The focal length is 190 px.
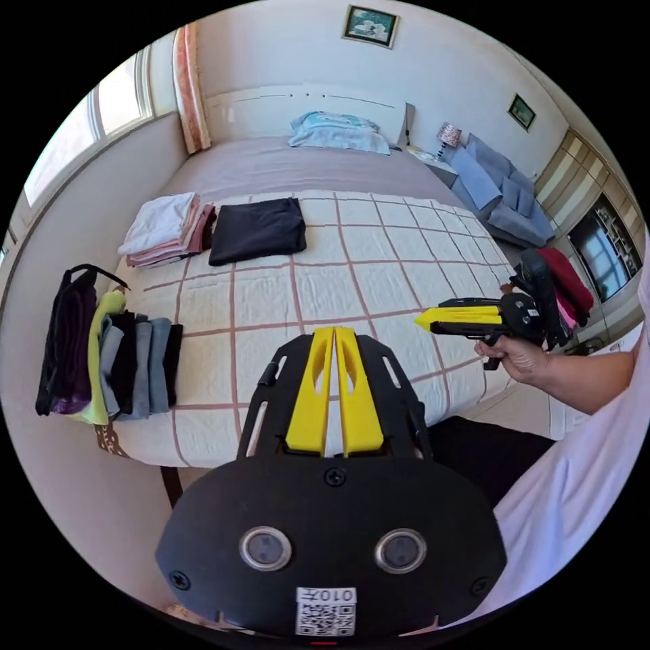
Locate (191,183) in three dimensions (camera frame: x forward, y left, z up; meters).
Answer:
(0.624, 0.677, 0.739)

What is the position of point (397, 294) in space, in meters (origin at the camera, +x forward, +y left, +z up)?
(0.457, -0.179, 0.094)

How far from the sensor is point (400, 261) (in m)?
0.502

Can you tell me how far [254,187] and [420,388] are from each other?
0.897m

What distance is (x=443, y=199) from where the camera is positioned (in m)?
0.737

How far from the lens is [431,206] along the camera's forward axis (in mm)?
673

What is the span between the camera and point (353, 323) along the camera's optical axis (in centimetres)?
41.3

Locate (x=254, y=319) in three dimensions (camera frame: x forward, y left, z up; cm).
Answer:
(39.1, 15.6, 2.4)

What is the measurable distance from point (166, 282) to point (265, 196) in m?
0.454

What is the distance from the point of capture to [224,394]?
1.072ft

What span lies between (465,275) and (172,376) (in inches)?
34.38

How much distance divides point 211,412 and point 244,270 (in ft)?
1.095

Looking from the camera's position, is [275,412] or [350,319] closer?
[275,412]

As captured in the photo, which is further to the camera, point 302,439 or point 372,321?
point 372,321

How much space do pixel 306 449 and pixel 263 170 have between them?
3.415 feet

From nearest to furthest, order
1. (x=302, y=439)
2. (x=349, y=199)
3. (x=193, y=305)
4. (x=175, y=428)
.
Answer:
(x=302, y=439)
(x=175, y=428)
(x=193, y=305)
(x=349, y=199)

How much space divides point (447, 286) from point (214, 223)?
2.502 ft

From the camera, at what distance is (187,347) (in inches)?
13.84

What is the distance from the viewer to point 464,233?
0.629 meters

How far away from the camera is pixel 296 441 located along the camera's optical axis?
0.062 meters

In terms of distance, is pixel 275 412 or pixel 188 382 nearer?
pixel 275 412

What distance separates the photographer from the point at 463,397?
0.370 metres

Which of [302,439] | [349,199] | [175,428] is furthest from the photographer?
[349,199]
